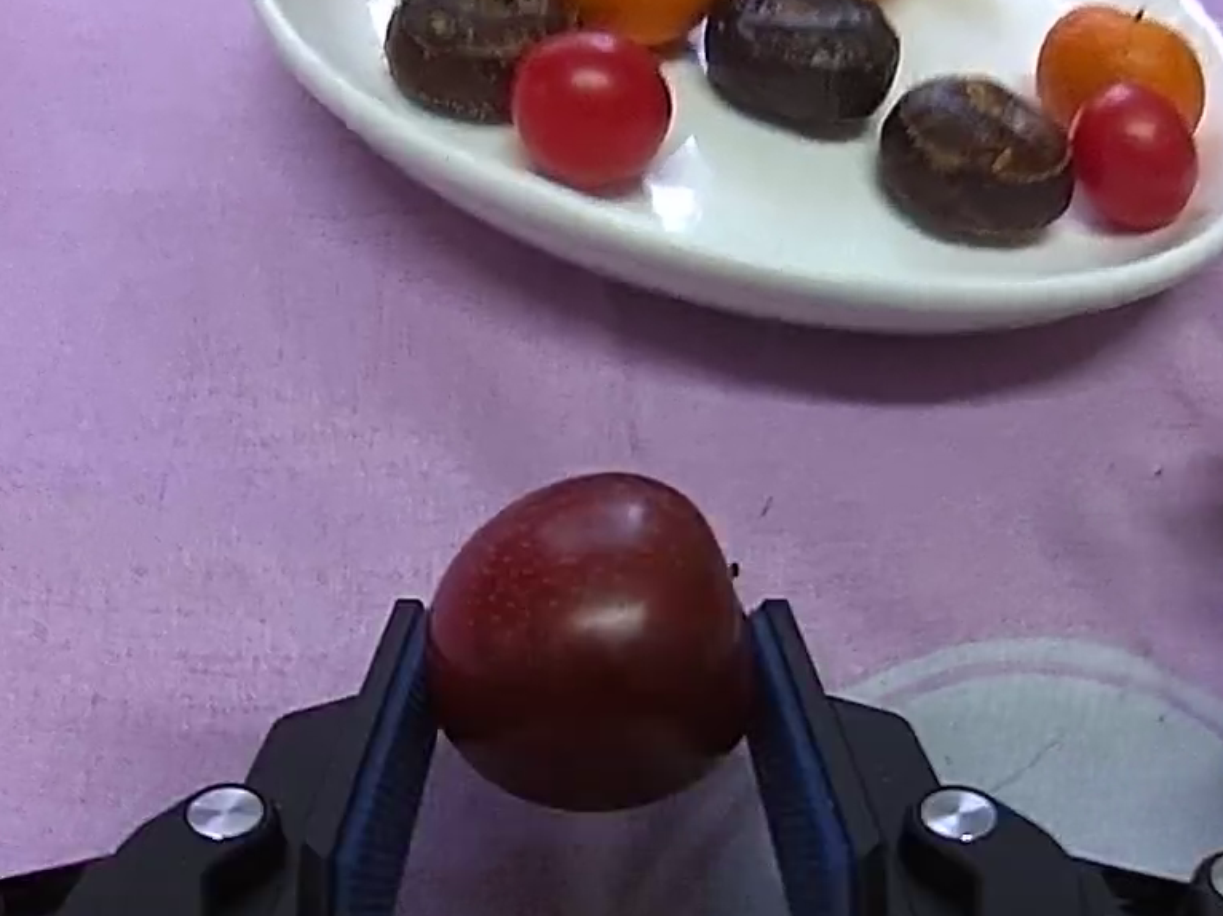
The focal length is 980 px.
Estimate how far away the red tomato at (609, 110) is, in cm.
18.0
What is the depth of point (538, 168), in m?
0.185
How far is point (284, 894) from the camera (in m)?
0.071
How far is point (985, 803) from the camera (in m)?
0.077
